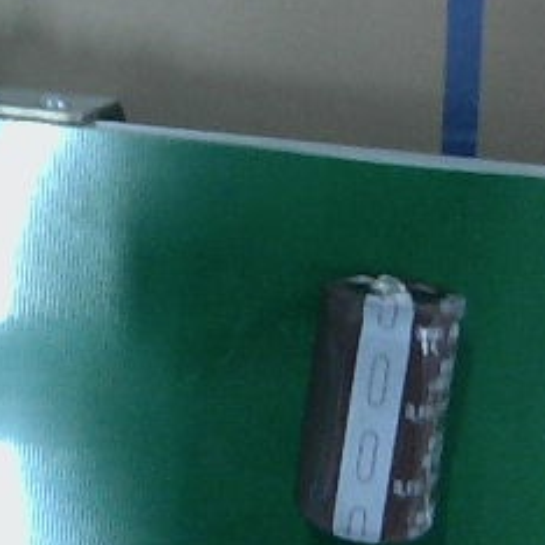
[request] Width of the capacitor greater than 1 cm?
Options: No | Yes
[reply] Yes
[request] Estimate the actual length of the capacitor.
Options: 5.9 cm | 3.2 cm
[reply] 5.9 cm
